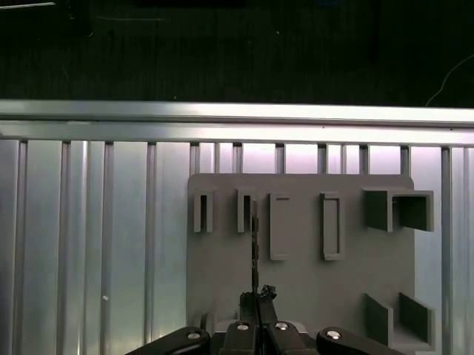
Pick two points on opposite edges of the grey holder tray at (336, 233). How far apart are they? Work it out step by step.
True size ≈ 20.6 cm
Edge pixels: (188, 262), (413, 264)
Apparent size = √((413 − 188)² + (264 − 262)²) = 225 px
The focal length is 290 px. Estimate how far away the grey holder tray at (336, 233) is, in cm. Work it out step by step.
Depth = focal length × true size ÷ apparent size = 290 × 20.6 ÷ 225 = 26.6 cm
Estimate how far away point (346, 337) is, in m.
0.10
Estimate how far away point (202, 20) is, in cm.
107.7
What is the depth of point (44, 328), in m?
0.26
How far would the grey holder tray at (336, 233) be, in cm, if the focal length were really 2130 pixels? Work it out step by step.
Depth = focal length × true size ÷ apparent size = 2130 × 20.6 ÷ 225 = 195.0 cm
